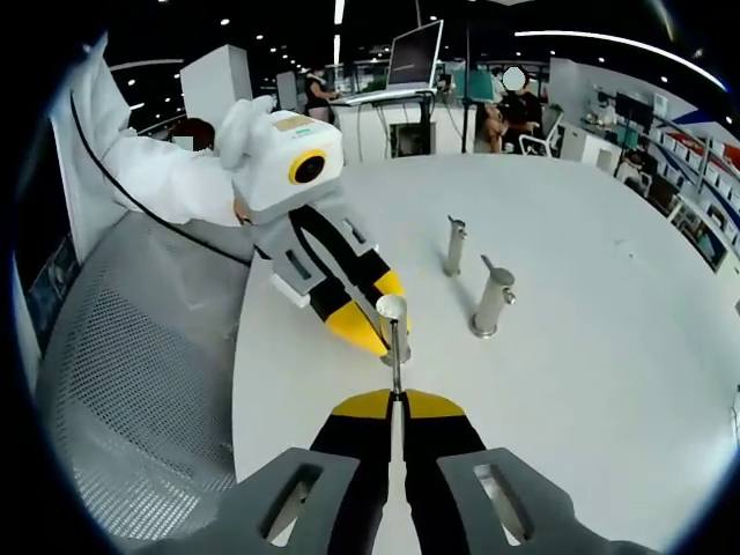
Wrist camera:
1. how far away is the surface at x=206, y=313 from the surface at x=497, y=95
Answer in metres.
It's about 2.151 metres.
2. Depth to the surface at x=406, y=402, please. Answer in metres.
Close to 0.098 metres.
3. The surface at x=308, y=269 and the surface at x=206, y=313: which is further from the camera?
The more distant is the surface at x=206, y=313.
4. Find the distance between the surface at x=496, y=213 and the camera. Answer in metres.
Estimated at 0.347 metres.
5. Report the depth value at the surface at x=363, y=156. Answer in metres.
It's roughly 2.066 metres from the lens.
6. What is the distance between the camera and the surface at x=390, y=300? Answer in metres.
Roughly 0.153 metres from the viewpoint.
7. What distance separates the surface at x=497, y=95 from the camera? Answer in metres.
Roughly 1.337 metres.
